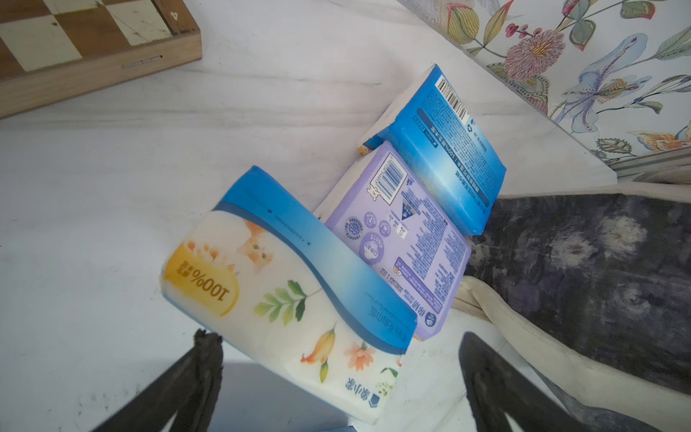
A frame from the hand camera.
Does a leftward translation of the gripper move it away from the wooden chessboard at [94, 49]? True or false? False.
If the small cartoon pack at [292, 299] were picked up and set down at the wooden chessboard at [94, 49], which way would it have moved across the image: left or right? Left.
Should the wooden chessboard at [94, 49] go down or up in the frame in order to reach the small cartoon pack at [292, 299]? Down.
Is advancing the gripper 1 cm enough to take its fingertips past the small cartoon pack at [292, 299]? True or false? False.
